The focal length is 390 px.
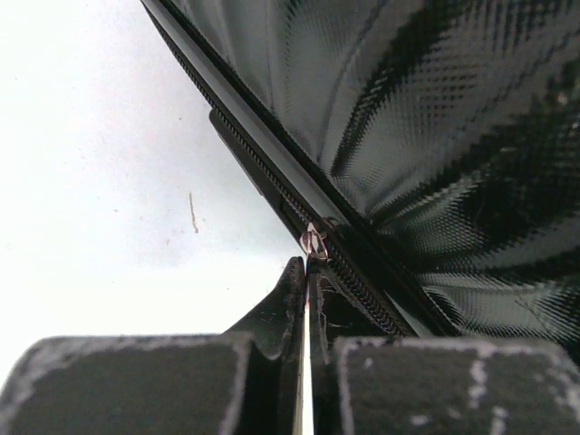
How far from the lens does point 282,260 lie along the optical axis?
24.5 cm

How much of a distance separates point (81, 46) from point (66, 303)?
0.168m

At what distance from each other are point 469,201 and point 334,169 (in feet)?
0.139

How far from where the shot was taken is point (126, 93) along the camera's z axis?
0.861 feet

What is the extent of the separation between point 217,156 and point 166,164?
0.109ft

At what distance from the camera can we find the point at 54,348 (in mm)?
34

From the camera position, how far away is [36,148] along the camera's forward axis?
0.258 m

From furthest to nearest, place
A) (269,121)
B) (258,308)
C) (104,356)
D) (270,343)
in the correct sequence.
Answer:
(269,121) → (258,308) → (270,343) → (104,356)

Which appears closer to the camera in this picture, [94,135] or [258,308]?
[258,308]

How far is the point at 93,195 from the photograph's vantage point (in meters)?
0.253

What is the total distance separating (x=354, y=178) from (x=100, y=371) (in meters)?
0.070

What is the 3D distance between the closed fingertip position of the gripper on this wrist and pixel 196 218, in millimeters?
122

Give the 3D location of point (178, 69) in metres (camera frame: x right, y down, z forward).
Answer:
(-0.074, -0.099, 0.265)

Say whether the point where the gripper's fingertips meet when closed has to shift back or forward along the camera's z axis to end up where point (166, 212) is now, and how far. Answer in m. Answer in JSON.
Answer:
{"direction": "forward", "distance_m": 0.101}

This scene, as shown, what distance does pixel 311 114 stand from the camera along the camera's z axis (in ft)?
0.292

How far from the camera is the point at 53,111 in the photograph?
0.261 metres

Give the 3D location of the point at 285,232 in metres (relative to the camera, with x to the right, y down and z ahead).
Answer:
(-0.003, 0.009, 0.248)

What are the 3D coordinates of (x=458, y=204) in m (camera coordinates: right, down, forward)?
(0.028, -0.002, 0.063)

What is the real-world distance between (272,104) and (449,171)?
0.059 m

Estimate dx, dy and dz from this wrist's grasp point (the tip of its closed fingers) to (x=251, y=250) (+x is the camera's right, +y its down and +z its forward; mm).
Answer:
(-31, 2, 97)

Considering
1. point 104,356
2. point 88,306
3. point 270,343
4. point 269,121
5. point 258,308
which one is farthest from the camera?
point 88,306

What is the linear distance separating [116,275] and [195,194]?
0.069 meters

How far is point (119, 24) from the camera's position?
0.270 metres

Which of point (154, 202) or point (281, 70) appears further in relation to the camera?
point (154, 202)

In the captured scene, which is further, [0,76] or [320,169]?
[0,76]

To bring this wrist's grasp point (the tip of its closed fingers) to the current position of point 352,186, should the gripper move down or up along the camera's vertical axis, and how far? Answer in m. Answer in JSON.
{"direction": "up", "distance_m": 0.026}

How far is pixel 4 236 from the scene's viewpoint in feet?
0.818
